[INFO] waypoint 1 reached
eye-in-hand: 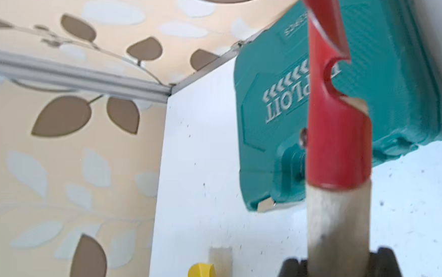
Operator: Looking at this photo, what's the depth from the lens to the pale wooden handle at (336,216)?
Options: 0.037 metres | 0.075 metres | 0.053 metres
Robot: 0.075 metres
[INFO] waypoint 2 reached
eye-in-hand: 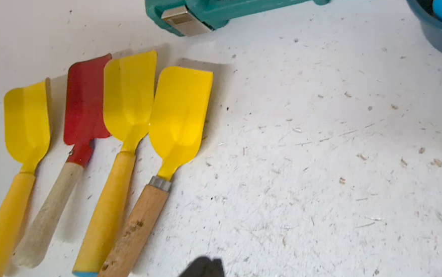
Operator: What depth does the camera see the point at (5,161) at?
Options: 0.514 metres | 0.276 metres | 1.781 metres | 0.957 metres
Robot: 0.514 metres
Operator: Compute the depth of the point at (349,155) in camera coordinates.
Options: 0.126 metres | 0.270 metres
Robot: 0.270 metres
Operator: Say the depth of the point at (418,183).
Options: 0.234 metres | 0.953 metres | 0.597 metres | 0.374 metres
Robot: 0.234 metres
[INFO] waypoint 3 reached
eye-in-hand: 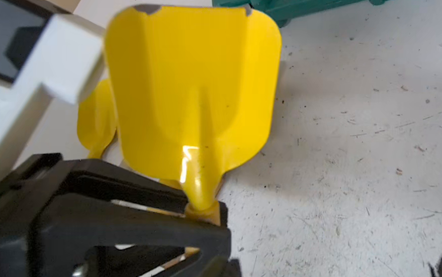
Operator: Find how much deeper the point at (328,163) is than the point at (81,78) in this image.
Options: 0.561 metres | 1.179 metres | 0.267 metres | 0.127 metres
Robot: 0.127 metres
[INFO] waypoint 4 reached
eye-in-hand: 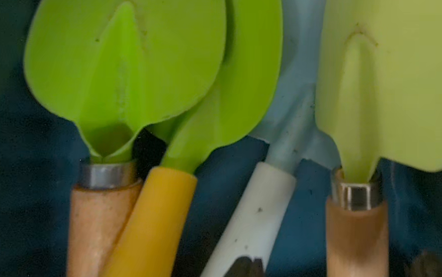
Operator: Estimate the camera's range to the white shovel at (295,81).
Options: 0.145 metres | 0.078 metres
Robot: 0.145 metres
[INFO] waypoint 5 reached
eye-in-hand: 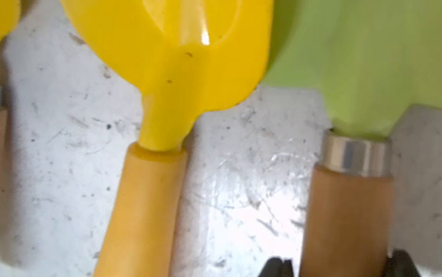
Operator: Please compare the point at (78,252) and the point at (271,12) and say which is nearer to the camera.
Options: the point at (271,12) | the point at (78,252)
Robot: the point at (271,12)
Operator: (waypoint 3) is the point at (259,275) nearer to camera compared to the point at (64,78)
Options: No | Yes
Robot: No
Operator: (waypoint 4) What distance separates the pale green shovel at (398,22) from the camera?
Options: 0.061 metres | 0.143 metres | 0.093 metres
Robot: 0.093 metres
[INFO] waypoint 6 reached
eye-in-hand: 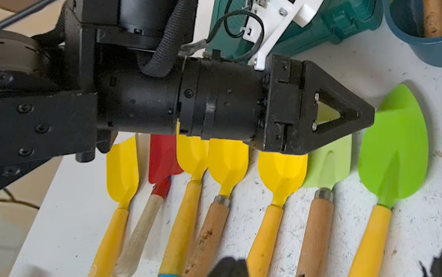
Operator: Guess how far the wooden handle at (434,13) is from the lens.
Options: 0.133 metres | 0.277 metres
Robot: 0.277 metres
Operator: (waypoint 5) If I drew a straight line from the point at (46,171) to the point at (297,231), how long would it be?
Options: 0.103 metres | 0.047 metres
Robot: 0.103 metres
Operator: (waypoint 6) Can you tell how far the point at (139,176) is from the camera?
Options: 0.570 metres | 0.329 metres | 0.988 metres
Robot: 0.570 metres
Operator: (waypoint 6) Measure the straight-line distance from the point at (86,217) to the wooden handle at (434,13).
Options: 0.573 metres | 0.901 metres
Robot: 0.573 metres
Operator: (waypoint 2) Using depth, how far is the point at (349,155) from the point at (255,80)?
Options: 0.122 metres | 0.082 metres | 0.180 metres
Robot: 0.122 metres
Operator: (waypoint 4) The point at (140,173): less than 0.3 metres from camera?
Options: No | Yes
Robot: Yes
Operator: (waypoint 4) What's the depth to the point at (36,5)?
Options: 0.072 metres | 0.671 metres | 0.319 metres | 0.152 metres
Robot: 0.152 metres
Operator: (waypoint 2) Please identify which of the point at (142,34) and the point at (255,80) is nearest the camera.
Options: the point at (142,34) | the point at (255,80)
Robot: the point at (255,80)
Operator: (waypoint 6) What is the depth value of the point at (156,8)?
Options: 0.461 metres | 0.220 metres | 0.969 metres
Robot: 0.220 metres
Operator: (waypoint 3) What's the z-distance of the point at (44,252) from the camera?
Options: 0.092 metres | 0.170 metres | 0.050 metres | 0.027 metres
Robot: 0.170 metres
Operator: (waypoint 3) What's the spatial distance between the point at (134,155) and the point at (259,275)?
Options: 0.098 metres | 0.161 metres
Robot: 0.161 metres
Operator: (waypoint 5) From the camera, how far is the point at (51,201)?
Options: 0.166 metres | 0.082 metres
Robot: 0.166 metres
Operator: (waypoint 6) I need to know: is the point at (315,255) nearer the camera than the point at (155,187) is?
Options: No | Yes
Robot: Yes
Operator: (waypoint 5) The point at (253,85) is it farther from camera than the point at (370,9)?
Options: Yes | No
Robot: Yes
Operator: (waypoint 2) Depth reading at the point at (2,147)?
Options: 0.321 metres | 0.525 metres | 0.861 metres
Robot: 0.525 metres
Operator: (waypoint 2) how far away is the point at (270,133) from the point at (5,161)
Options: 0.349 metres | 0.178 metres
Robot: 0.349 metres
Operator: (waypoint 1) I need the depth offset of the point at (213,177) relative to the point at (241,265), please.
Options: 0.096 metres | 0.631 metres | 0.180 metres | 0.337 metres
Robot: 0.096 metres
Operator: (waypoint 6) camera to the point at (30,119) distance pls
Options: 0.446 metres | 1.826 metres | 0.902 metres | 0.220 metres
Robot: 0.220 metres
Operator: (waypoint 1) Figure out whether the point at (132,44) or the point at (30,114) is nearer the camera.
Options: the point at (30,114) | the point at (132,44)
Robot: the point at (132,44)
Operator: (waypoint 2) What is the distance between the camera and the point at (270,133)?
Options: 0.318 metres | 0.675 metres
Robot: 0.318 metres
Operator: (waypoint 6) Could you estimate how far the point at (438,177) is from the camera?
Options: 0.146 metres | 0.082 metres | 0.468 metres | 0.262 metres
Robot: 0.262 metres
